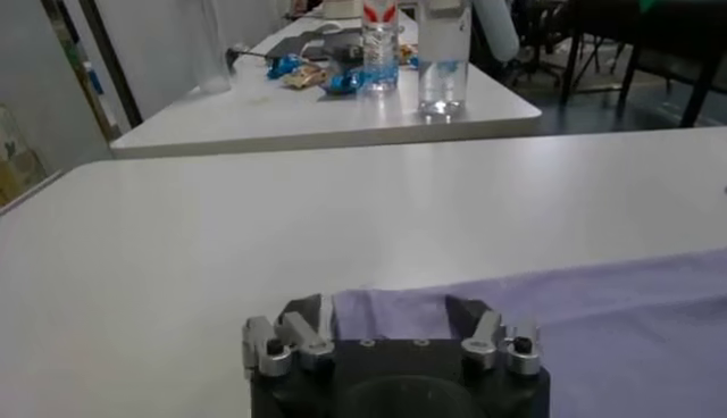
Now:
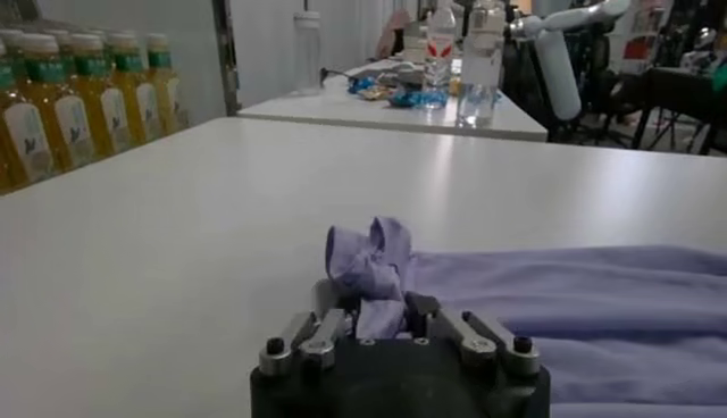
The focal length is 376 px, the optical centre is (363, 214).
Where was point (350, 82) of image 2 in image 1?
[268, 63]
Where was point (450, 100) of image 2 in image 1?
[402, 73]
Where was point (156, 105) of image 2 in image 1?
out of view
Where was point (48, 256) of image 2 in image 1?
out of view
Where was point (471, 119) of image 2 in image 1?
[441, 106]
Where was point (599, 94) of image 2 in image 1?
[529, 27]
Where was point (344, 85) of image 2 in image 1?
[261, 66]
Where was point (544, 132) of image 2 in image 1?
[537, 115]
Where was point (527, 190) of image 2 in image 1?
[590, 258]
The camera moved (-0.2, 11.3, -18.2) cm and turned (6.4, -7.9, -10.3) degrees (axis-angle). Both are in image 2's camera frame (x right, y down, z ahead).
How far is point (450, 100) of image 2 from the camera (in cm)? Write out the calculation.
Match in image 1: (402, 73)
Lens distortion: small
With the camera's turn undone = (402, 73) rotated by (-6.4, 7.9, 10.3) degrees = (474, 129)
Parallax in y = 129 − 100 = 29 px
Pixels from centre = 129 − 214 = -85 px
Depth = (focal length × move down − pixels from centre × move ahead) ÷ parallax = (376 × 11.3 − (-85) × (-18.2)) ÷ 29 = (4248.8 − 1547) ÷ 29 = 2701.8 ÷ 29 = 93.2 cm
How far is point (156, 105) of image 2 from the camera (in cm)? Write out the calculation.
Match in image 1: out of view, so can't triangulate
Estimated depth ≈ 69.6 cm
